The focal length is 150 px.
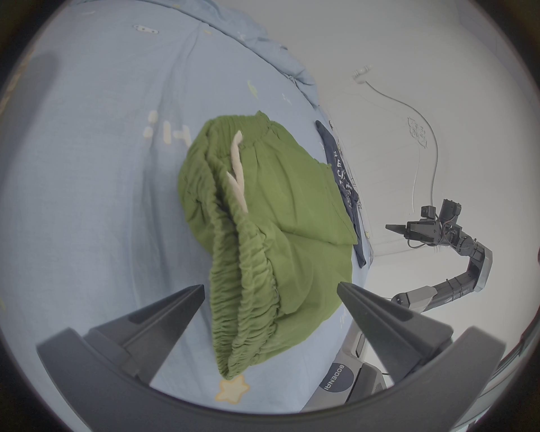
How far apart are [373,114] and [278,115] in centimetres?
95.7

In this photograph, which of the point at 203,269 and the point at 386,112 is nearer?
the point at 203,269

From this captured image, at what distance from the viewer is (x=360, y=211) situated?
2.725 ft

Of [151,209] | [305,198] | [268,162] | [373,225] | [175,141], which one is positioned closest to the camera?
[151,209]

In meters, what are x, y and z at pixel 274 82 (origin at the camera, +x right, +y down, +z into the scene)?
(0.014, -0.420, 0.358)

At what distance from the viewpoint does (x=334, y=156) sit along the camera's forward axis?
1.884 feet

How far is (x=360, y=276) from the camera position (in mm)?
510

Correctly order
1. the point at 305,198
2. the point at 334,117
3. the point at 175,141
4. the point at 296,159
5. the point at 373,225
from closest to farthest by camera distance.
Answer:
the point at 175,141
the point at 305,198
the point at 296,159
the point at 373,225
the point at 334,117

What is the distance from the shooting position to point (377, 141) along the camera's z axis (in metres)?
0.75

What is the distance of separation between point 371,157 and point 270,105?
839mm

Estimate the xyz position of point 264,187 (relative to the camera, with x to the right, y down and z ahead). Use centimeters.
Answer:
(-0.5, -2.7, 13.4)

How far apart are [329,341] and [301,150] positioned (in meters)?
0.37

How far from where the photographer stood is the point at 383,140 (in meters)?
0.72

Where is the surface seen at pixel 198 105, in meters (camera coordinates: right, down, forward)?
(-0.082, -0.126, 0.131)

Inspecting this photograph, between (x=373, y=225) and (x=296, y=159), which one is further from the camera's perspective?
(x=373, y=225)

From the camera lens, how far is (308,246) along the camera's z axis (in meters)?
0.19

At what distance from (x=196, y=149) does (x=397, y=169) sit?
3.407ft

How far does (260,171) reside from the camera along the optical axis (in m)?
0.14

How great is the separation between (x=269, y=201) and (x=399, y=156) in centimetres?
101.2

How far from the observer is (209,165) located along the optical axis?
8.7cm

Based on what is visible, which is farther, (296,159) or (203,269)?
(296,159)

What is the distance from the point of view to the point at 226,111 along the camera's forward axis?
163mm

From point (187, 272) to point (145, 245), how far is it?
3.4 centimetres
